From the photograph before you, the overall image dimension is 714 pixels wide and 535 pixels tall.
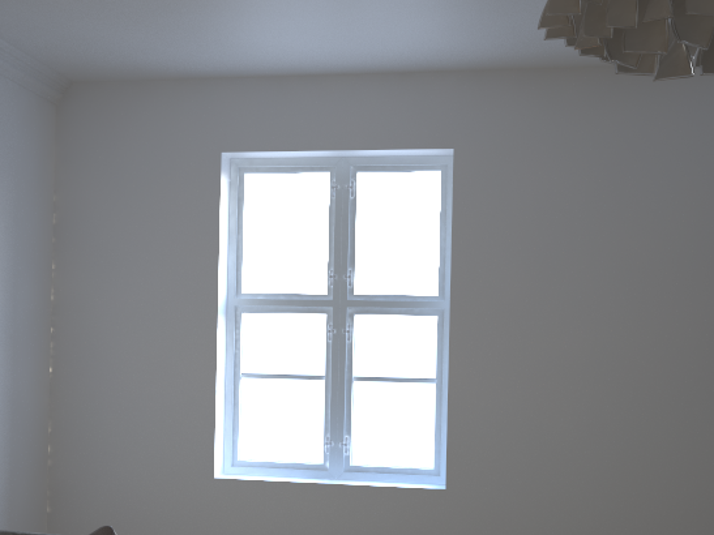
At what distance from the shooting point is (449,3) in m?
4.81

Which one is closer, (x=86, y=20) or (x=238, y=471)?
(x=86, y=20)

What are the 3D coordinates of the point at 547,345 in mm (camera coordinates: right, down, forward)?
(934, 387, 5804)

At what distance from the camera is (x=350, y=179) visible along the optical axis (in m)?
6.21

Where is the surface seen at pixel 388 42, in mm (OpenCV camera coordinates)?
(137, -1022, 5406)

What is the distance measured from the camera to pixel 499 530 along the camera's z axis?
5764 mm

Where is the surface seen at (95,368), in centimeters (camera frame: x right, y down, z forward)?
(-140, 54, 610)

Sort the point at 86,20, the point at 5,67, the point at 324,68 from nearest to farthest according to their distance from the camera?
the point at 86,20 → the point at 5,67 → the point at 324,68

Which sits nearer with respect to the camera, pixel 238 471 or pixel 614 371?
pixel 614 371

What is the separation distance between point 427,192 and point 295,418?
1387 millimetres

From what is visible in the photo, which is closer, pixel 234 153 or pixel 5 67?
pixel 5 67

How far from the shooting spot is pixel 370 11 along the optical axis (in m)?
4.91

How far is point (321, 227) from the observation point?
625 cm

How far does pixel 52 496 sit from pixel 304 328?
164cm

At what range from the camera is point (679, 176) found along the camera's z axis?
5779 mm

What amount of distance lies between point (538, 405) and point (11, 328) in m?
2.65

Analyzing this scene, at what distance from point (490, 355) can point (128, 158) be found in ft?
7.10

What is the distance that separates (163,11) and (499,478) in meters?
2.76

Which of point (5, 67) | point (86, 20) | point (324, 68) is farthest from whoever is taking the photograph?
point (324, 68)

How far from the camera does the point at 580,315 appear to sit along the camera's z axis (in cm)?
579

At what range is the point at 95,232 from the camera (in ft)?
20.2

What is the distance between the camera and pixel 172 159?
20.1ft

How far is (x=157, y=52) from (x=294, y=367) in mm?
1801
